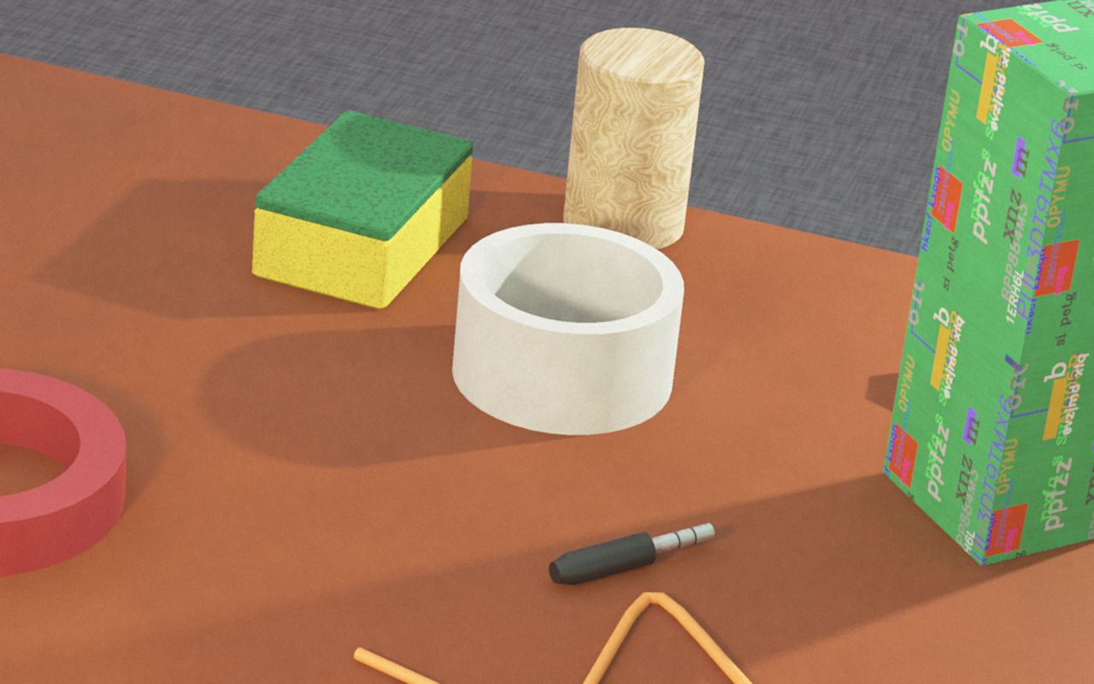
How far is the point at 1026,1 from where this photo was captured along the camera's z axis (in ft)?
10.691

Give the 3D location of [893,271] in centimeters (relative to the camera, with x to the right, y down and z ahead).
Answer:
(15.8, -3.2, 141.0)

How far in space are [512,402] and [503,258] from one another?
0.073 meters

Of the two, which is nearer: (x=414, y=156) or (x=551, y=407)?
(x=551, y=407)

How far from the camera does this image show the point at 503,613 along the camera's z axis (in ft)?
3.780

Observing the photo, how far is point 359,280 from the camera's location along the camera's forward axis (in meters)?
1.334

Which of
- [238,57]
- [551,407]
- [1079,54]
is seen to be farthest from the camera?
[238,57]

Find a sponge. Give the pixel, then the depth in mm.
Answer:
(361, 209), 1333 mm

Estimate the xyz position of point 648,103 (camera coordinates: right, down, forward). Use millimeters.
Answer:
(45, -105, 1364)

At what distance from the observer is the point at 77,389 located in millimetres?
1217

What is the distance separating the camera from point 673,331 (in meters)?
1.272

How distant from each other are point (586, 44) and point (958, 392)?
0.918 ft

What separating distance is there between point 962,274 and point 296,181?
32.0 centimetres

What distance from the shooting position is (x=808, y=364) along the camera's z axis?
1.330 m

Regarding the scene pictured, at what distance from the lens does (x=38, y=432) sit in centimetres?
121.5

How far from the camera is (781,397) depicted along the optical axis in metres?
1.305

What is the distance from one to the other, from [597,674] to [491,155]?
5.750ft
